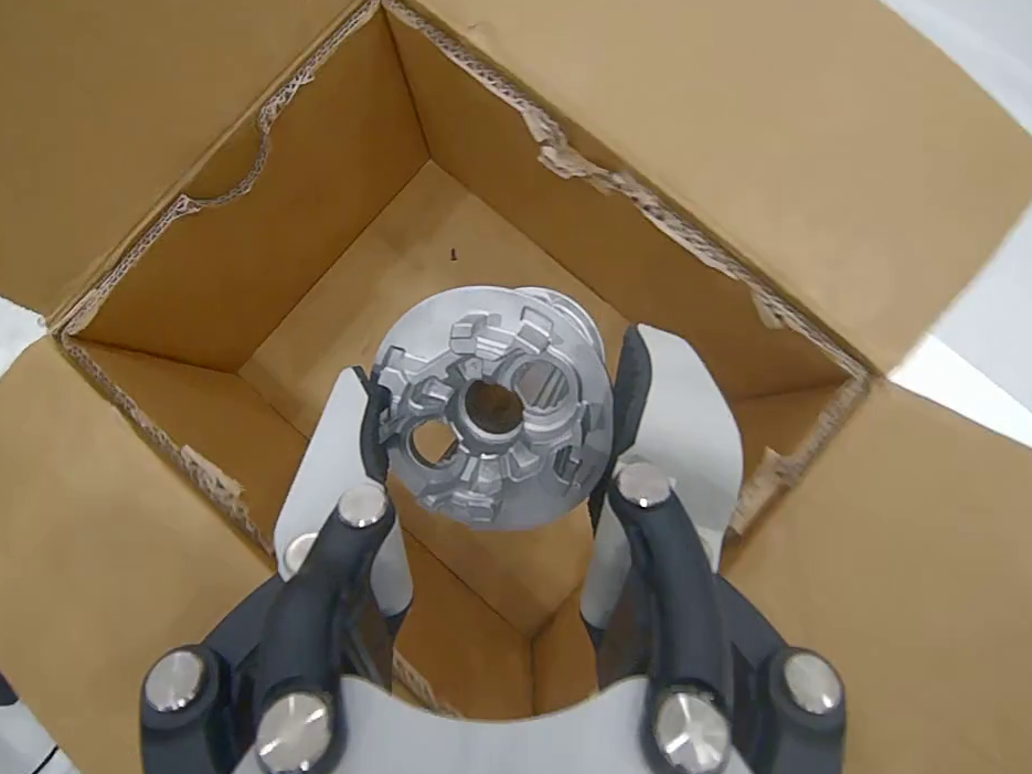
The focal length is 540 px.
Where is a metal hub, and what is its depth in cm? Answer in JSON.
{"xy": [512, 369], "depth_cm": 12.2}
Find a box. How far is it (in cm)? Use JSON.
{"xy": [124, 85], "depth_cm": 21.0}
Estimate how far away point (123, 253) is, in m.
0.244
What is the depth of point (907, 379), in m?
0.388
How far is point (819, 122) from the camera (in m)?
0.234
